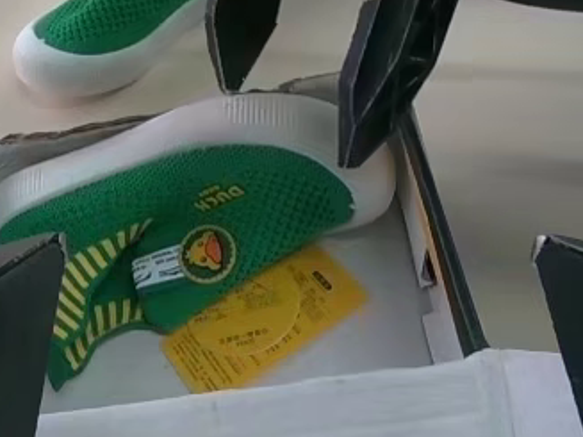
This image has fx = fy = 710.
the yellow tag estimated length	74 mm
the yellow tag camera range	266 mm
